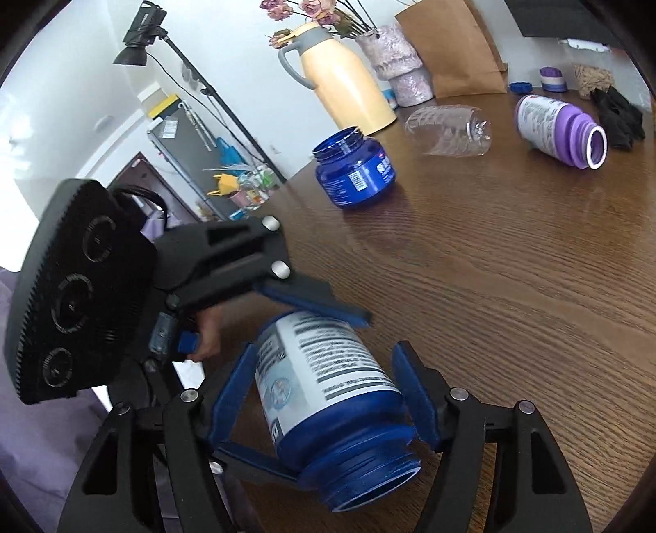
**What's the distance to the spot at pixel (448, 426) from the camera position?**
about 6.5 cm

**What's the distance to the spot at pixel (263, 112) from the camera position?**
about 124.1 cm

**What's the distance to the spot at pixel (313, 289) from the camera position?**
about 11.7 cm

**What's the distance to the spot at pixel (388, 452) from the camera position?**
about 7.8 cm

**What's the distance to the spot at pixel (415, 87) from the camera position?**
about 47.9 cm

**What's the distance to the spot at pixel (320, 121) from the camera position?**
about 100.6 cm

